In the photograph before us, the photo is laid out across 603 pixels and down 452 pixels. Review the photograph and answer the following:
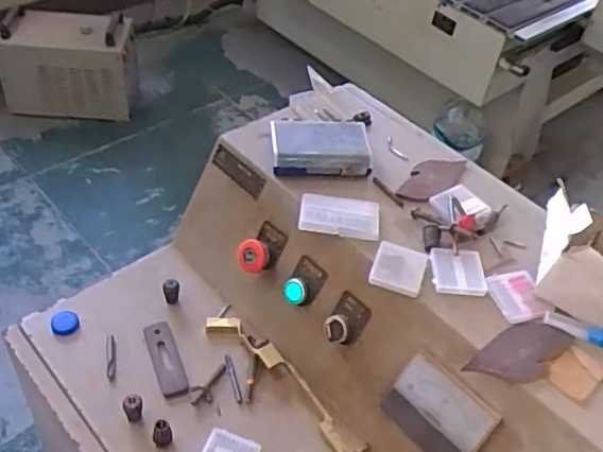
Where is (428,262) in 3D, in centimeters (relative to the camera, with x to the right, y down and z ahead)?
(13.3, 3.8, 66.3)

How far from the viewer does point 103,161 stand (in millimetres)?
2369

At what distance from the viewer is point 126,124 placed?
2493mm

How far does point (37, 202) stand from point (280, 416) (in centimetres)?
182.0

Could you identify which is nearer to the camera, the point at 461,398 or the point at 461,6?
the point at 461,398

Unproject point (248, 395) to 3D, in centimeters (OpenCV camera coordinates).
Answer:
(-5.9, 19.0, 71.0)

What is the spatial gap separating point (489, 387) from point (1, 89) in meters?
2.528

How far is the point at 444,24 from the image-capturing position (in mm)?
2034

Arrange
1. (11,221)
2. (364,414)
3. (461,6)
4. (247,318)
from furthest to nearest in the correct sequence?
1. (11,221)
2. (461,6)
3. (247,318)
4. (364,414)

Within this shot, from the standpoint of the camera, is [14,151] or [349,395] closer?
[349,395]

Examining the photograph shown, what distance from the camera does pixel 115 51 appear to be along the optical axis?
2432mm

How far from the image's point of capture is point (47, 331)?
0.739 meters

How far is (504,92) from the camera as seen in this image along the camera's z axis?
213.3cm

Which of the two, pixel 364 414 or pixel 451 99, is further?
pixel 451 99

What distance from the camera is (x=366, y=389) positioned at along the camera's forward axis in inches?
27.10

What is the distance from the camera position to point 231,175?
791 millimetres

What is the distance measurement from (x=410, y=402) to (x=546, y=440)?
133 mm

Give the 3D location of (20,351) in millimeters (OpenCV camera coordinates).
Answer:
(-322, 144, 725)

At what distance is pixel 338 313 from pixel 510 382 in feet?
0.639

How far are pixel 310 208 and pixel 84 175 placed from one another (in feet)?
5.938

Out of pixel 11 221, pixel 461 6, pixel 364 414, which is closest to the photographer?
pixel 364 414

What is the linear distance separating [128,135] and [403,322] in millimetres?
2037

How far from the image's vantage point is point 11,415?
164.1 centimetres
